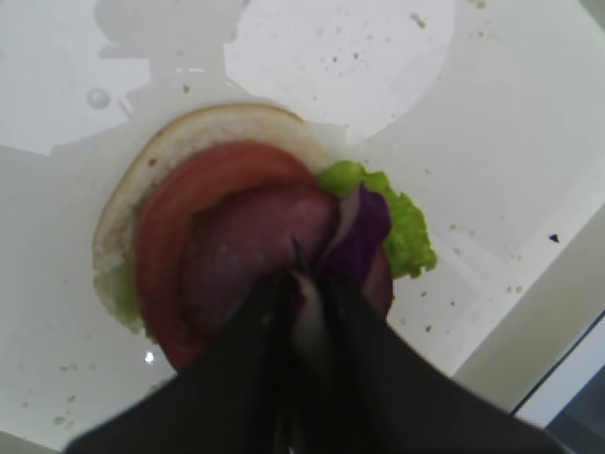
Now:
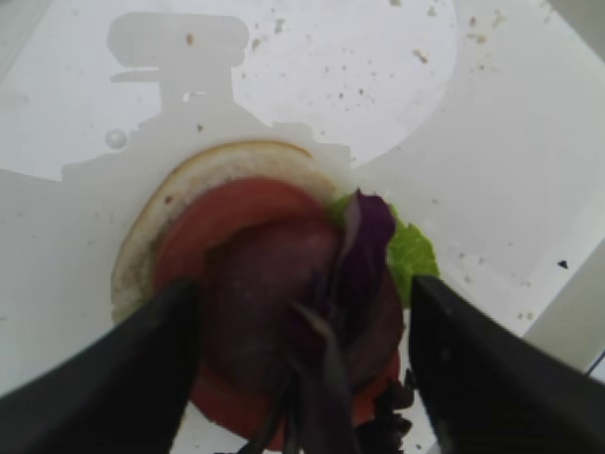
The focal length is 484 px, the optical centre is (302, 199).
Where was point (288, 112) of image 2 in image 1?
[279, 75]
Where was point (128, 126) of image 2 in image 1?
[111, 85]
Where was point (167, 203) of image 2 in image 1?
[150, 165]
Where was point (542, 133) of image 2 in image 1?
[538, 104]
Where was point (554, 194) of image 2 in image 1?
[548, 167]
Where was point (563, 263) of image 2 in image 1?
[555, 237]
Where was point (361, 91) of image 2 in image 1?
[356, 56]
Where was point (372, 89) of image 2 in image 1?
[367, 54]
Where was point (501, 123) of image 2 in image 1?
[497, 93]
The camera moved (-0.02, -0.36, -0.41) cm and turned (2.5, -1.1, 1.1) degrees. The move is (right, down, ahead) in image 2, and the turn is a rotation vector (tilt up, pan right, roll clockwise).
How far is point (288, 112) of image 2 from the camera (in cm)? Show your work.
Same point in image 1: (279, 75)
Lens distortion: small
With the camera's turn undone = (279, 75) rotated by (-2.5, 1.1, -1.1) degrees = (286, 98)
Shift in y = 98 − 112 = -14 px
Pixels from centre = 98 − 199 = -101 px
Depth = (focal length × move down − pixels from centre × move ahead) / shift = (484 × (-0.36) − (-101) × (-0.41)) / (-14) = (-174.24 − 41.41) / (-14) = -215.65 / (-14) = 15.4 cm
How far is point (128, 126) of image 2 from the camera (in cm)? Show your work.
Same point in image 1: (111, 85)
Lens distortion: small
With the camera's turn undone = (111, 85) rotated by (-2.5, 1.1, -1.1) degrees = (121, 111)
Shift in y = 111 − 126 = -15 px
Pixels from centre = 111 − 199 = -88 px
Depth = (focal length × move down − pixels from centre × move ahead) / shift = (484 × (-0.36) − (-88) × (-0.41)) / (-15) = (-174.24 − 36.08) / (-15) = -210.32 / (-15) = 14.0 cm
